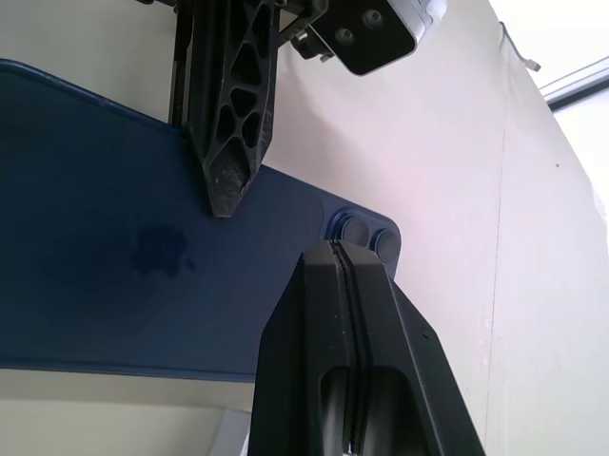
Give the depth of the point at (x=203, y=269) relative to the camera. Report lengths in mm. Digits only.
111

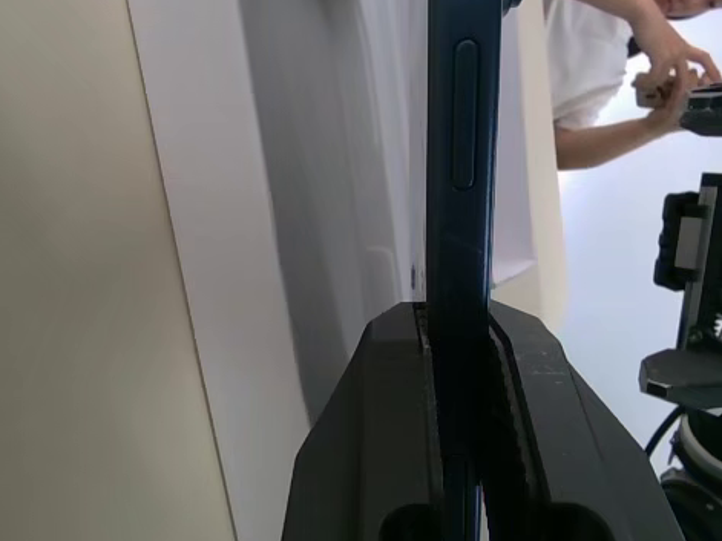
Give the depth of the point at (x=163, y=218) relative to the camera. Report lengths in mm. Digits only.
103

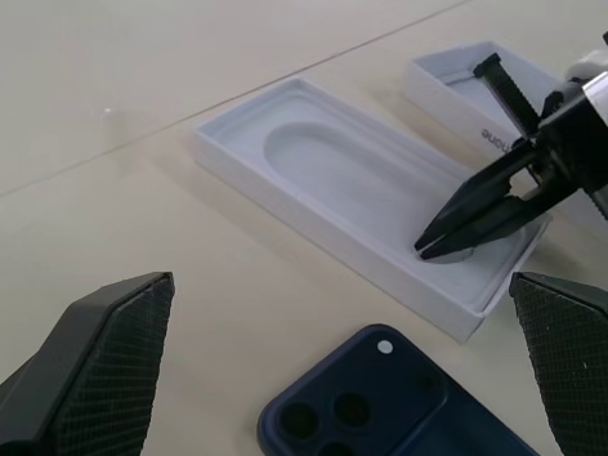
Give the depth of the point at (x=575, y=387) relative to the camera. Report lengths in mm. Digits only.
80

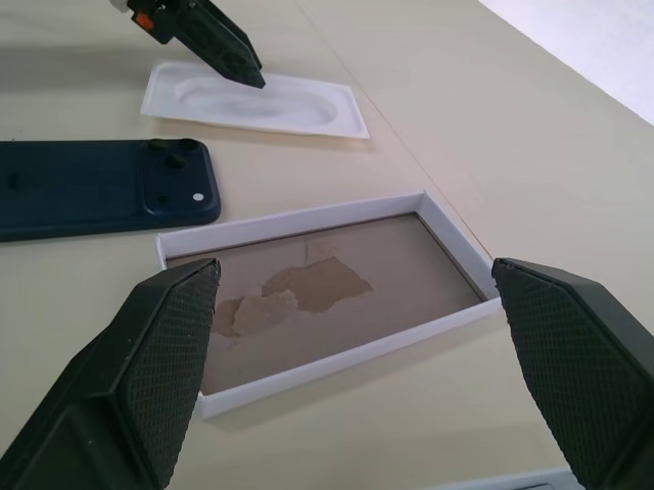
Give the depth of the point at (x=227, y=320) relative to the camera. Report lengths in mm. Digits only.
194

